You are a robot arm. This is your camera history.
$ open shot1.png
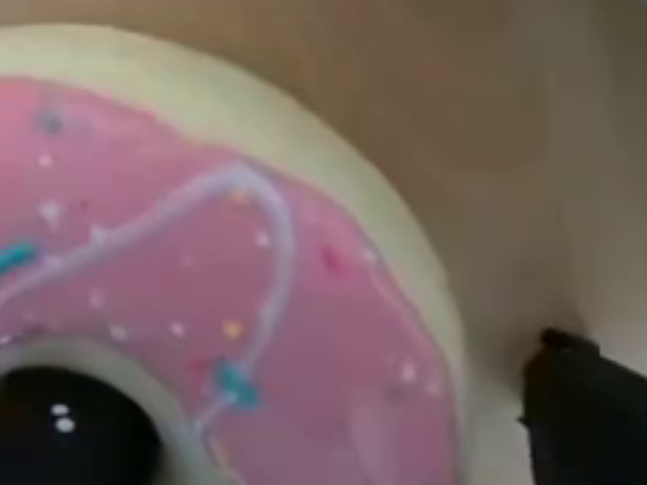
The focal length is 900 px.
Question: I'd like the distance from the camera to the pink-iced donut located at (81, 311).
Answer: 80 millimetres.

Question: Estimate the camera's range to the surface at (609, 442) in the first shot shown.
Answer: 87 millimetres.

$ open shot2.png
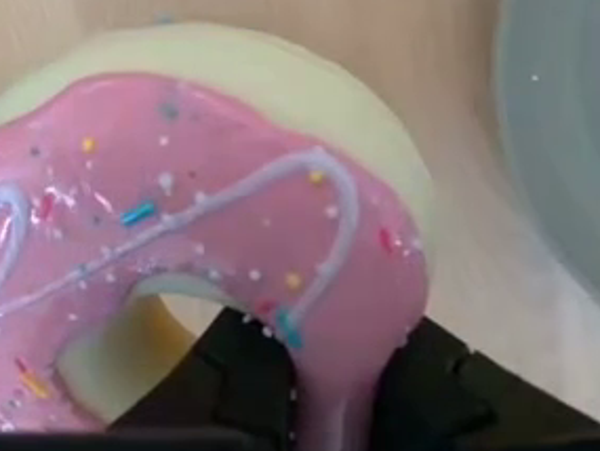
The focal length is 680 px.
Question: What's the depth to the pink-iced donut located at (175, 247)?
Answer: 93 millimetres.

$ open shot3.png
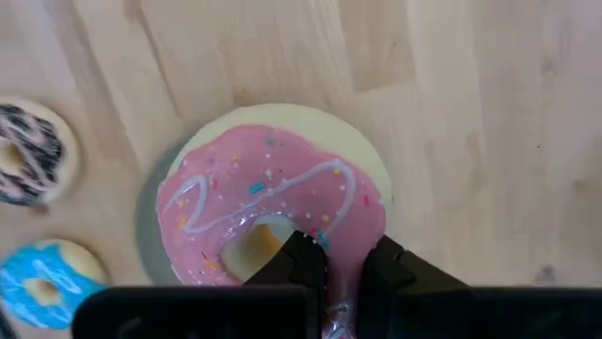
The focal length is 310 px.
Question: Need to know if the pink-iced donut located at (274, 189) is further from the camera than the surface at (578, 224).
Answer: Nope.

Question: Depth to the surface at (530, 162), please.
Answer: 251 millimetres.

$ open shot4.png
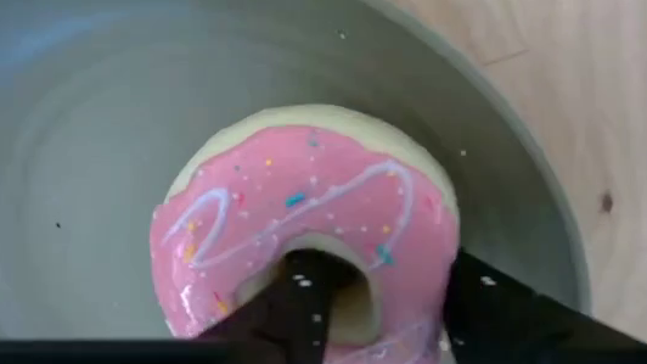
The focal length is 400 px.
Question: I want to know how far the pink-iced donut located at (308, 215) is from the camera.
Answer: 85 millimetres.

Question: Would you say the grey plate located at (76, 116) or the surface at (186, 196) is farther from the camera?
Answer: The grey plate located at (76, 116).

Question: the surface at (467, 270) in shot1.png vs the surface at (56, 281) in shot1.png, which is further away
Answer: The surface at (467, 270) in shot1.png.

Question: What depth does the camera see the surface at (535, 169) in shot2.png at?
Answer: 208 millimetres.

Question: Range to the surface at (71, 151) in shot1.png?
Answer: 77 millimetres.

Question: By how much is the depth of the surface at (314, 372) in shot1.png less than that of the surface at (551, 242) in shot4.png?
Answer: 26 millimetres.

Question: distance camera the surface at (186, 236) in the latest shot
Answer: 91 millimetres.

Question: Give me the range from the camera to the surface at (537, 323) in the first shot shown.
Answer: 109 millimetres.

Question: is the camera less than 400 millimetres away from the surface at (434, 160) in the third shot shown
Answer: Yep.

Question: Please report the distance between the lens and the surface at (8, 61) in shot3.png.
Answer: 235 millimetres.

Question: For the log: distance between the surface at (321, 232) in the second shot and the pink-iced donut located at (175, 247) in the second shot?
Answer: 20 millimetres.

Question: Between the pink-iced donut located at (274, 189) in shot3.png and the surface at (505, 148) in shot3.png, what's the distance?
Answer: 238 millimetres.

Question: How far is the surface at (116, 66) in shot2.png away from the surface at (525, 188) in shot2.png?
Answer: 153 millimetres.

